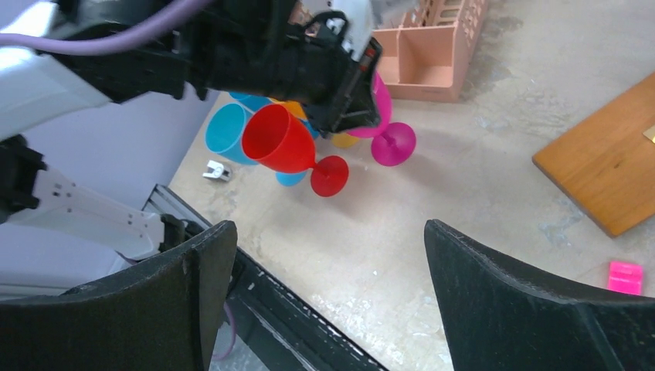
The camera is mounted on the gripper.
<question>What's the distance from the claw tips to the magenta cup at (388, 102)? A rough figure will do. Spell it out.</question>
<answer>Thirty centimetres.</answer>
